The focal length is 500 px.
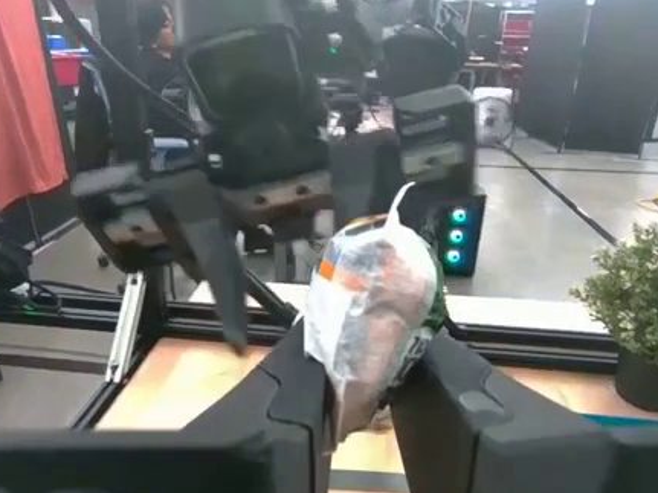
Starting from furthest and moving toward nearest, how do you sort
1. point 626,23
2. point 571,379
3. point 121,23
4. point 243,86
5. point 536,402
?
1. point 626,23
2. point 571,379
3. point 121,23
4. point 243,86
5. point 536,402

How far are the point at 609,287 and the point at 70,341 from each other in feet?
7.00

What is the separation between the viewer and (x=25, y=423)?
5.361 ft

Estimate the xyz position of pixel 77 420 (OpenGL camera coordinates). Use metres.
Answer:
(-0.287, -0.198, -0.553)

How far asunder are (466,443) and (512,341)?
691 millimetres

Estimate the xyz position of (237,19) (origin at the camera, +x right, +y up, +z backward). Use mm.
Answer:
(-36, 89, -191)

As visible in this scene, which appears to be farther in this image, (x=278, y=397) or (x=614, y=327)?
(x=614, y=327)

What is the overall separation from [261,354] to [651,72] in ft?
18.60

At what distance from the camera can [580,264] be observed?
292.8 centimetres

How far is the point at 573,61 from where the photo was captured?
5063 mm

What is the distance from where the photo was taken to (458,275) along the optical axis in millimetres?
2758

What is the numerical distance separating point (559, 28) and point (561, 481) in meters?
5.95

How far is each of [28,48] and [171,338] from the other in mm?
2924

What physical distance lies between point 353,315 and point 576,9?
593.5 cm

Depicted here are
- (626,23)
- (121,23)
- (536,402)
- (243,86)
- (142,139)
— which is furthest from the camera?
(626,23)

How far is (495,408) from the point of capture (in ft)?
0.20

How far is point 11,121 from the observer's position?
2732 mm

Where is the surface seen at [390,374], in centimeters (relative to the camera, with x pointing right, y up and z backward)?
(1.0, -2.1, -8.0)

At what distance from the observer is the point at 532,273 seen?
2.81m

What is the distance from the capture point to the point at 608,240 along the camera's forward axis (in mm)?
3272

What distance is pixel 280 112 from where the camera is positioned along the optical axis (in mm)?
215

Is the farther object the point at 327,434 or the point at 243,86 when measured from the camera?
the point at 243,86

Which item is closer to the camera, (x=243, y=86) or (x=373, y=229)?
(x=373, y=229)
